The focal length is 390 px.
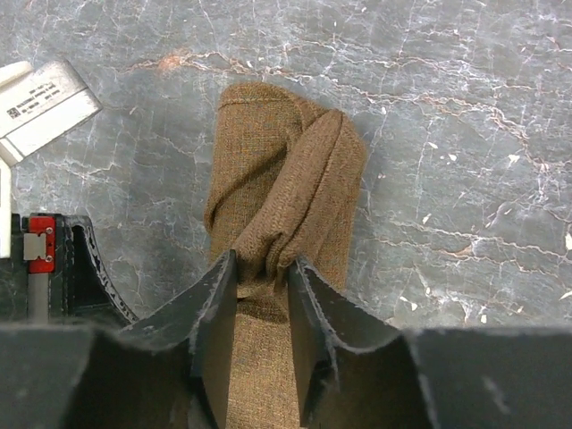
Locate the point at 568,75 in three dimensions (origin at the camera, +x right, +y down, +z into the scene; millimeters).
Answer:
(128, -63, 181)

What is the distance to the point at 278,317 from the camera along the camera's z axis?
0.184 meters

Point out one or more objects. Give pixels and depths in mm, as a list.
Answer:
- napkin (283, 171): 175 mm

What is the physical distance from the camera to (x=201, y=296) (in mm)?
97

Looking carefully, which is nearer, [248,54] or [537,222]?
[537,222]

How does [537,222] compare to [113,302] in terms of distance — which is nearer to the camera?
[113,302]

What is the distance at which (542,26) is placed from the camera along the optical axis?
0.184 metres

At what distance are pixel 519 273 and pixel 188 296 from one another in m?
0.158

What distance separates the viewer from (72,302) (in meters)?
0.144

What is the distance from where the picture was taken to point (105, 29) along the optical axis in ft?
0.795

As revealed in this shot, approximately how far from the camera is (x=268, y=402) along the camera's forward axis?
19.3 cm

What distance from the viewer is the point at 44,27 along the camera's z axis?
0.254m

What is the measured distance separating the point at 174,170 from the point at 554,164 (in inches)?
7.64

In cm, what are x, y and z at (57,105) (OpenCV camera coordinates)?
(-8.5, -4.1, 13.9)

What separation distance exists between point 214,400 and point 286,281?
0.264 ft

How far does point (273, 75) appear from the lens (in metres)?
0.214

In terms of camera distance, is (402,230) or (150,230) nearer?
(402,230)

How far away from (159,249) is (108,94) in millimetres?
105
